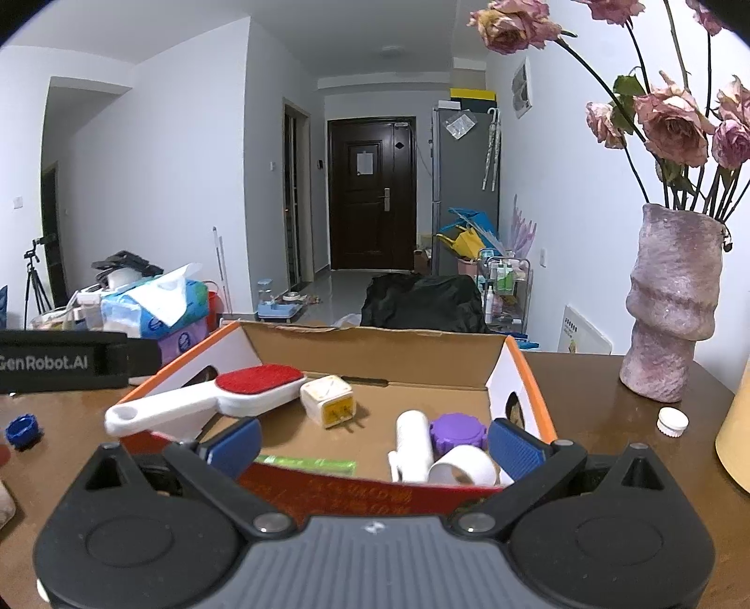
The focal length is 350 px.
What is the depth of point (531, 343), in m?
1.630
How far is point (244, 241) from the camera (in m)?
2.524
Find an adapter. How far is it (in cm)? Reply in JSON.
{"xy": [327, 400], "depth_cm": 31.9}
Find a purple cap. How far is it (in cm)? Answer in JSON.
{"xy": [457, 430], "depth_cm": 29.5}
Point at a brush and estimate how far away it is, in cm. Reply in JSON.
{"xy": [219, 398], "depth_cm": 27.4}
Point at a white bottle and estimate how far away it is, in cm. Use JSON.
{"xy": [414, 438], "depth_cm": 27.3}
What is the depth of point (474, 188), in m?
2.610
